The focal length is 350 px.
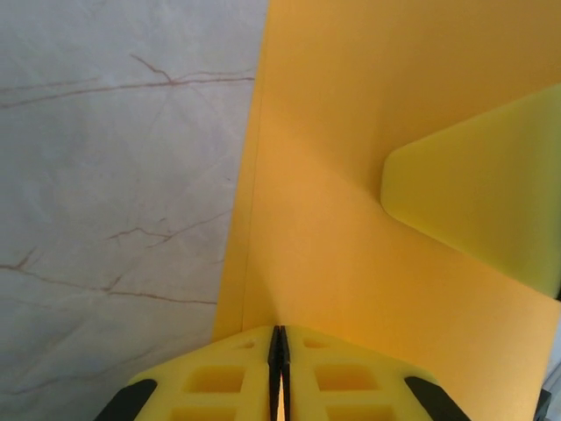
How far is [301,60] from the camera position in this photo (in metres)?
0.075

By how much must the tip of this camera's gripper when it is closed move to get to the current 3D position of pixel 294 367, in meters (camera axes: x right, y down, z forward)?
(0.003, -0.005, -0.026)

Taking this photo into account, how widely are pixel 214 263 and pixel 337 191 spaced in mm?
35

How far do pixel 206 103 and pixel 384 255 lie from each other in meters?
0.063

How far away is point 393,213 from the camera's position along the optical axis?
0.274 ft

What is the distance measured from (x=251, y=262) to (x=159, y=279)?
0.071 ft

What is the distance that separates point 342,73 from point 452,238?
0.044 meters

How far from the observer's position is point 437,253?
106mm

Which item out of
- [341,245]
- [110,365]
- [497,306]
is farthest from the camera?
[497,306]

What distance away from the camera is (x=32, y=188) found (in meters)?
0.052

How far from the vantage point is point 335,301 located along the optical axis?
9.3 centimetres

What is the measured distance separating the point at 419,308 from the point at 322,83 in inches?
2.94

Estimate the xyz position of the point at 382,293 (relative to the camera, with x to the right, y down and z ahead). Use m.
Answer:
(0.031, 0.024, 0.100)

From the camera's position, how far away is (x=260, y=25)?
70 mm

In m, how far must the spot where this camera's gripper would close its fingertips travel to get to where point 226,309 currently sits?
0.021

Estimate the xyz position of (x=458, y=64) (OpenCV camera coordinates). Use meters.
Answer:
(0.051, -0.041, 0.095)

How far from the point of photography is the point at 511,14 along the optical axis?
102mm

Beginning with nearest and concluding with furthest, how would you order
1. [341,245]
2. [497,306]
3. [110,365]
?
[110,365] < [341,245] < [497,306]

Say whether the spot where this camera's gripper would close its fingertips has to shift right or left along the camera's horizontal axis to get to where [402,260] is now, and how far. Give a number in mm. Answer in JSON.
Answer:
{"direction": "right", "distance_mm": 37}

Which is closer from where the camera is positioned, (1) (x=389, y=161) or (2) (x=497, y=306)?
(1) (x=389, y=161)

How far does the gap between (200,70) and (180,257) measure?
0.037 metres

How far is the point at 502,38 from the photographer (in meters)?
0.102

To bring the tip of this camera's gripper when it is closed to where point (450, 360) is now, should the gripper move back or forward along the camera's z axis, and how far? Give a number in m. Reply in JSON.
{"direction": "forward", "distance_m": 0.024}

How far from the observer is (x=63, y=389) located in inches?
2.44

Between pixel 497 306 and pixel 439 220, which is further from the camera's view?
pixel 497 306

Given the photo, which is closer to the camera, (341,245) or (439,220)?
(439,220)

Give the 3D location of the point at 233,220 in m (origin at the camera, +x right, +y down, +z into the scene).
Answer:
(-0.009, 0.002, 0.077)
